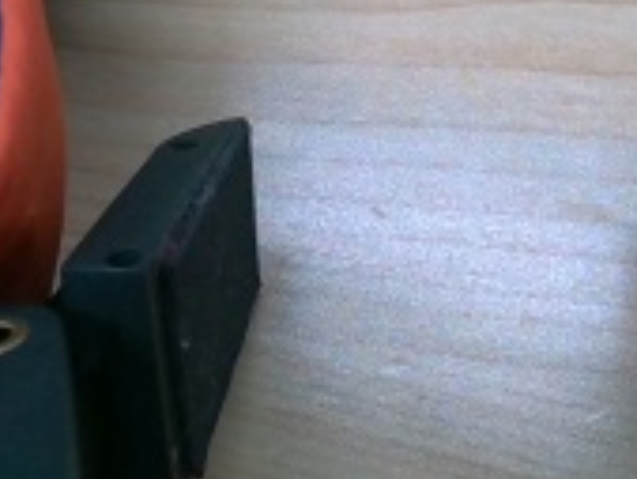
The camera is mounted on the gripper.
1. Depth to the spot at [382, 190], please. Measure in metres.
0.122 metres
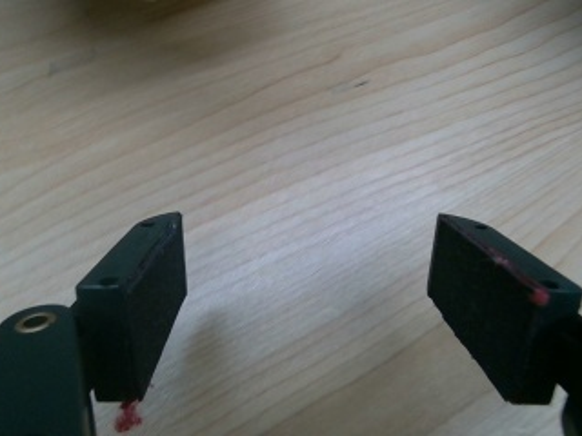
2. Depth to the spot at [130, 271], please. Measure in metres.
0.072 metres
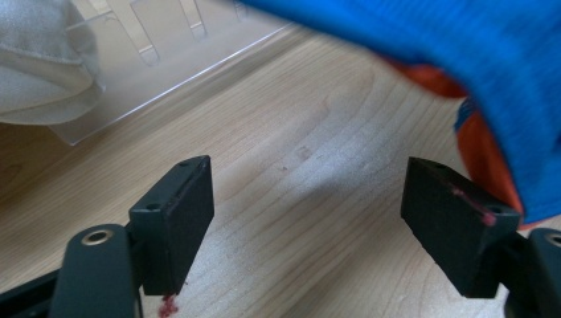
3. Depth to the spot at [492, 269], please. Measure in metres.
0.070 metres
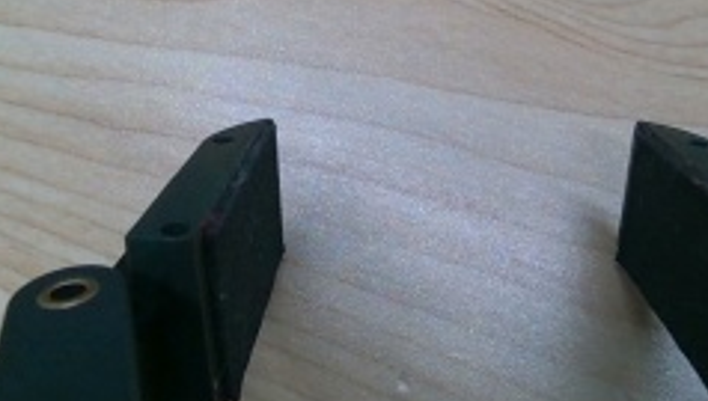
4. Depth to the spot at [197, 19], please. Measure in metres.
0.133 metres
